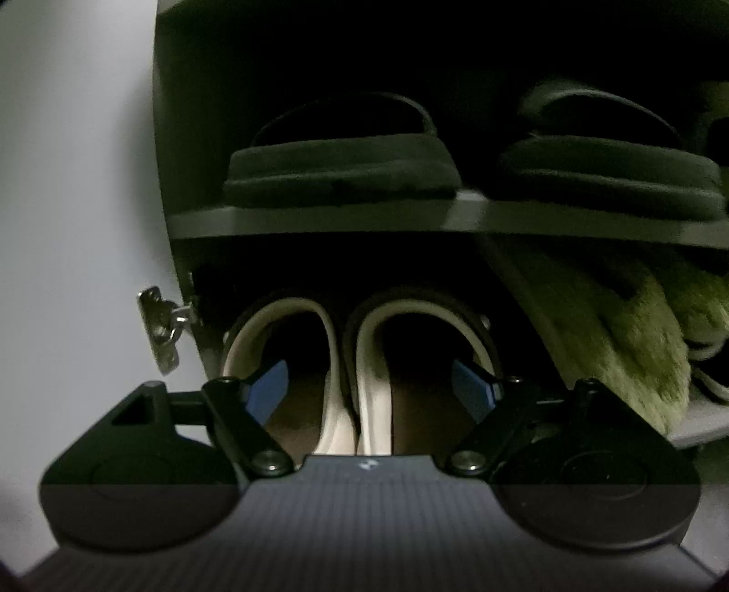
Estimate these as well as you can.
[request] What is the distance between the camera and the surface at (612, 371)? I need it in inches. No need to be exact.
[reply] 8 in
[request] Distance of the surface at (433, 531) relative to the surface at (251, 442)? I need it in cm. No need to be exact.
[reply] 4 cm
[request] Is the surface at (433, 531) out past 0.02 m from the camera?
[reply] yep
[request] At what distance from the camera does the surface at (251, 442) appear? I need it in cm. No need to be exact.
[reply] 6 cm
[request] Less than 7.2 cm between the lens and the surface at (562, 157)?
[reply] nope
